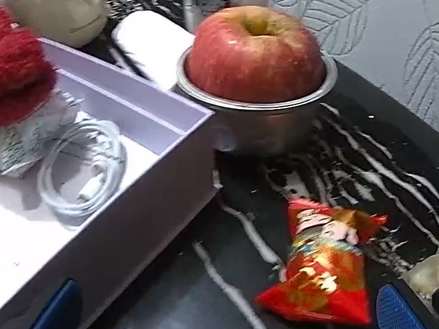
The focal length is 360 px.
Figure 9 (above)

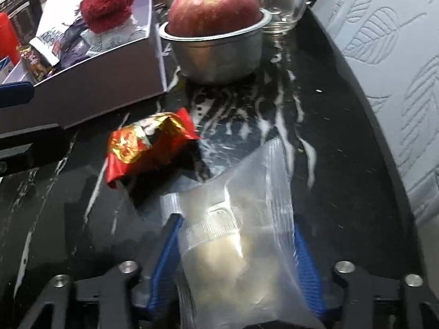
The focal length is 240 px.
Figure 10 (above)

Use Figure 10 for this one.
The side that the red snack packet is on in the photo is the left.
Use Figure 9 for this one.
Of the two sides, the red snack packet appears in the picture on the right.
